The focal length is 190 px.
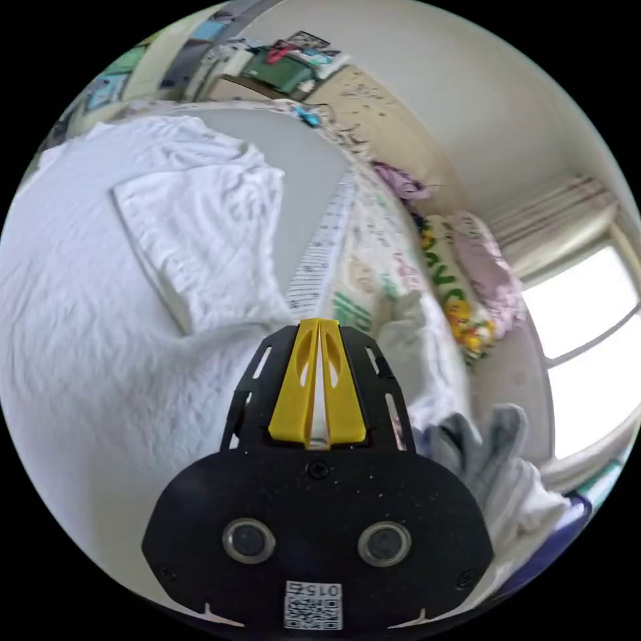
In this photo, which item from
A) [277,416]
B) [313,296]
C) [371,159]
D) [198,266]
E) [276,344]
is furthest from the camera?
[371,159]

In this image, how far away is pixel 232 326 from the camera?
0.649ft

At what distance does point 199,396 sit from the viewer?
6.05 inches

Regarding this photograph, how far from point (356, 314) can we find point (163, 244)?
332 millimetres

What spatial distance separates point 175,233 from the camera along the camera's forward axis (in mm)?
174

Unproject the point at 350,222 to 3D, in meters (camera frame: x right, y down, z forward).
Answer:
(0.088, -0.293, 0.491)

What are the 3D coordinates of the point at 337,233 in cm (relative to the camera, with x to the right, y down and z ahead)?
(4.1, -21.8, 41.7)

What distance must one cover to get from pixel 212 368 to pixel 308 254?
0.801 feet

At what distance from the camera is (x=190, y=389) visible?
0.493ft

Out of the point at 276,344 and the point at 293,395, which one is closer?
the point at 293,395

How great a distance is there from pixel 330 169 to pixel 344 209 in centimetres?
24.7

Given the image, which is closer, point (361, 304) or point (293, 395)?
point (293, 395)

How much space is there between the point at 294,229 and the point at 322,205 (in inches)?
6.55

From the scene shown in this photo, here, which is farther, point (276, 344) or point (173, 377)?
point (173, 377)

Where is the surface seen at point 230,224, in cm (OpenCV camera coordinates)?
(-12.8, -14.1, 22.7)

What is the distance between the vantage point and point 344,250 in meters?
0.413

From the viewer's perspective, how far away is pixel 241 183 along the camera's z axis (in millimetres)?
257

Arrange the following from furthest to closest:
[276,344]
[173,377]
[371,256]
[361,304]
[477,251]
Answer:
[477,251] > [371,256] > [361,304] > [173,377] > [276,344]

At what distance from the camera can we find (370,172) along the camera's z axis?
1.024m

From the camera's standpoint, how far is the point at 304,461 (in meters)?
0.046

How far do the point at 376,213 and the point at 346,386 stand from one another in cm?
83.3

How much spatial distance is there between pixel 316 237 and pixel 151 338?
32.8 cm

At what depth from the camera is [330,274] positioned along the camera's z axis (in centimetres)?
35.1
